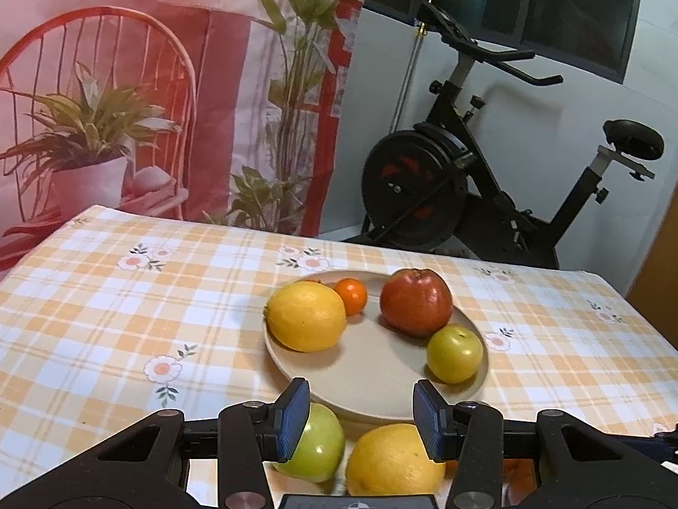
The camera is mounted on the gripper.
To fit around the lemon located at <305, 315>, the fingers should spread 62 millimeters.
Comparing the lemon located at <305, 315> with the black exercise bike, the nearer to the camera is the lemon.
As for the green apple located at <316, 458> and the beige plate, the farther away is the beige plate.
